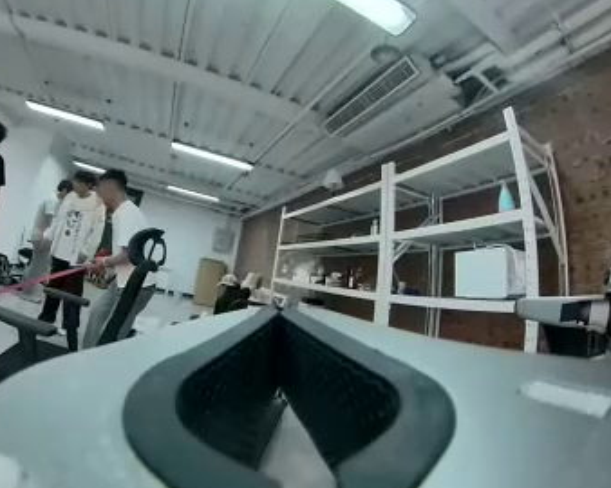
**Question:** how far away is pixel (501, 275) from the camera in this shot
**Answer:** 4 feet

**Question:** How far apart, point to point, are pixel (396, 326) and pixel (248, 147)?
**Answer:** 10 feet

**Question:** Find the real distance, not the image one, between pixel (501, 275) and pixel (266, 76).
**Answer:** 8 feet

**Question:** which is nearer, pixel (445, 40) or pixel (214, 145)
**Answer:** pixel (445, 40)

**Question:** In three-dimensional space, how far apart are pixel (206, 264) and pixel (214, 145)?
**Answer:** 8 feet

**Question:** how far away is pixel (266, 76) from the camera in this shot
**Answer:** 7 feet

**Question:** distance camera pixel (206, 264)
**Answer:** 17 feet

